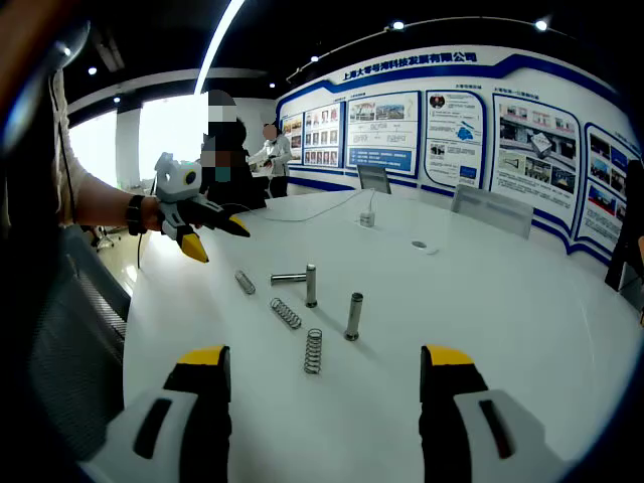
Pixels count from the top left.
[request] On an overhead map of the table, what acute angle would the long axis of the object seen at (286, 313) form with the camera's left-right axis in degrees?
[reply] 50°
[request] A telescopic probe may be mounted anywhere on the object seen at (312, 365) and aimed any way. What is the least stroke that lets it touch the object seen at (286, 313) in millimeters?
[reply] 14 mm
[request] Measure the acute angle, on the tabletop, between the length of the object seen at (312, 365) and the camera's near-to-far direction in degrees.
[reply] 1°
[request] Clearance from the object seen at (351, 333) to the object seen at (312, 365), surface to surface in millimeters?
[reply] 26 mm
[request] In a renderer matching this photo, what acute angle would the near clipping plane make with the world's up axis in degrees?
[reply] 22°
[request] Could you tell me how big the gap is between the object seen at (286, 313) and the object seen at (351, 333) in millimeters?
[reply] 51 mm
